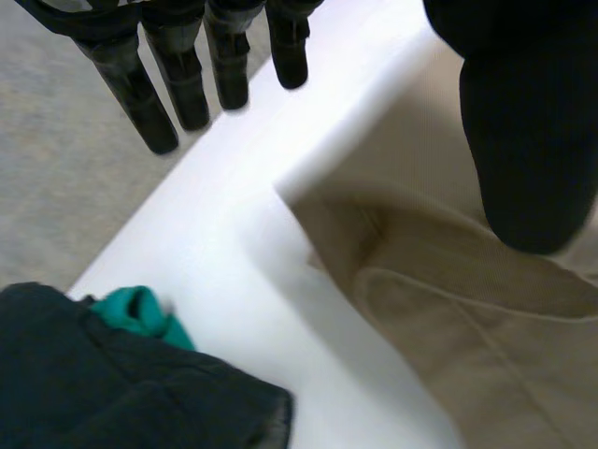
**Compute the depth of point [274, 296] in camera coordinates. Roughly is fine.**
27 cm.

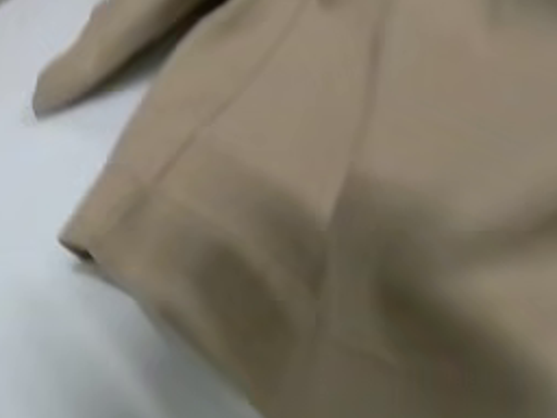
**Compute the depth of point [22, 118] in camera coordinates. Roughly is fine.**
45 cm.

